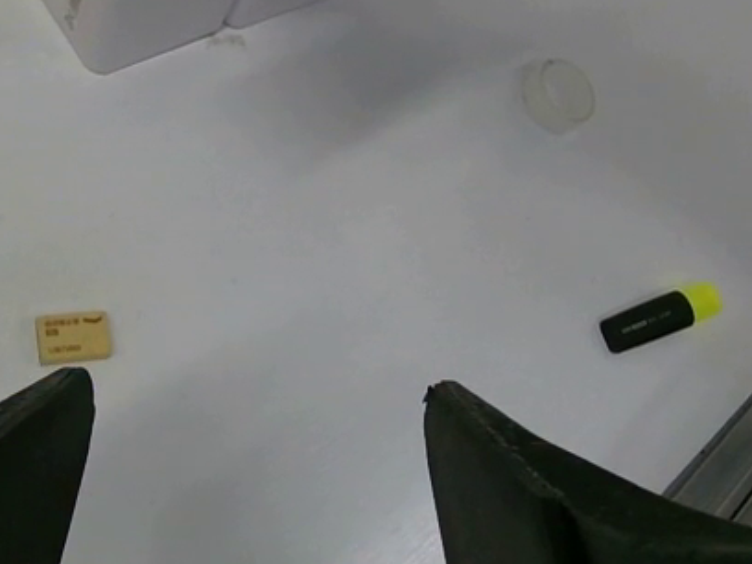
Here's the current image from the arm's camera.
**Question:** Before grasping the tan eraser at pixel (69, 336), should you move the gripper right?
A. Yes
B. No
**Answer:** B

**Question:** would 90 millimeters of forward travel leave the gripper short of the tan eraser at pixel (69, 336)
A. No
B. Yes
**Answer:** B

